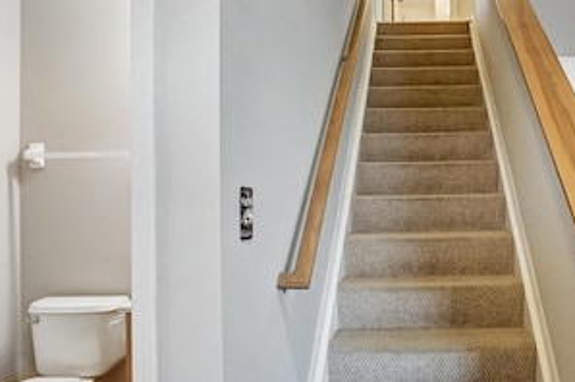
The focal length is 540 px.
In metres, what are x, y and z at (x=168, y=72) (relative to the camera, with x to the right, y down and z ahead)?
(-0.22, -0.24, 1.20)

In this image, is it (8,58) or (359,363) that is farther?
(8,58)

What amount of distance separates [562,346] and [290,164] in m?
1.04

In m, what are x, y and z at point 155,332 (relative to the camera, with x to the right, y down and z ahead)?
(-0.25, 0.29, 1.18)

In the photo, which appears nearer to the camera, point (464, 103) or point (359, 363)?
point (359, 363)

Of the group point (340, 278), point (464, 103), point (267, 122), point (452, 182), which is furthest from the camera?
point (464, 103)

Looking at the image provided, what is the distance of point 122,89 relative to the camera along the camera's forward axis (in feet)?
9.67

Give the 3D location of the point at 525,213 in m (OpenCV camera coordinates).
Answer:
(1.02, 0.09, 2.15)

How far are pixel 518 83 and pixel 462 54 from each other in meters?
1.75

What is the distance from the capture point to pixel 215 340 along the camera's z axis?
1.15 meters

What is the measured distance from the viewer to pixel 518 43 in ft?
6.68

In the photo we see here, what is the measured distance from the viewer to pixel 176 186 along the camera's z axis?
46.3 inches

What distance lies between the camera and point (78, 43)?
2982 millimetres

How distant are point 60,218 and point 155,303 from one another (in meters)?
1.97

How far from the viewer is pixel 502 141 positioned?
2721 millimetres

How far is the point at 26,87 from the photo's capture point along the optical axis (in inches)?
120

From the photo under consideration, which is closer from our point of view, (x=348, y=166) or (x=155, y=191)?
(x=155, y=191)

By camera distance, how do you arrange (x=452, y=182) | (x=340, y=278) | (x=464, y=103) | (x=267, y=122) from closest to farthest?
(x=267, y=122), (x=340, y=278), (x=452, y=182), (x=464, y=103)

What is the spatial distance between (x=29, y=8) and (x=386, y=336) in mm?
2356

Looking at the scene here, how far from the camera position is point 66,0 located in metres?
3.00

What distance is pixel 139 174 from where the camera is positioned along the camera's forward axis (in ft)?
3.91

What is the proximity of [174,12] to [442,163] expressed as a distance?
2.04m

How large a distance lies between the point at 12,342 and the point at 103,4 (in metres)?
1.68
